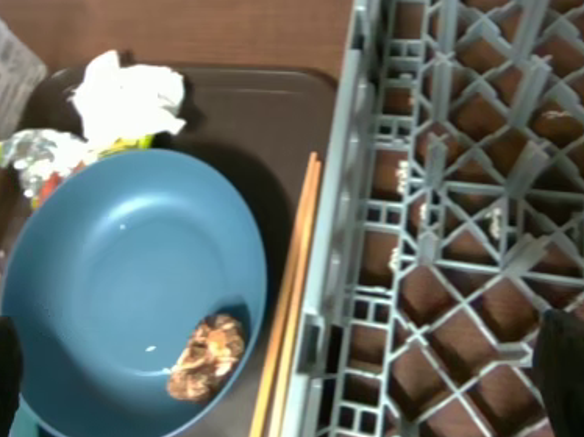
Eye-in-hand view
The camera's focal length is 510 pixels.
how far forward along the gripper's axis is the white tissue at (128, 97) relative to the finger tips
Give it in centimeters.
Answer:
The white tissue at (128, 97) is 34.7 cm ahead.
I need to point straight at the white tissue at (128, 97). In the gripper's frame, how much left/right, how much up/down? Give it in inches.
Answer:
You'd move 5.1 in to the left and 2.0 in down.
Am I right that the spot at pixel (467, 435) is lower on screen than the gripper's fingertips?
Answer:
Yes.
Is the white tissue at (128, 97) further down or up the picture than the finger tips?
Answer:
In the picture, the white tissue at (128, 97) appears further up.
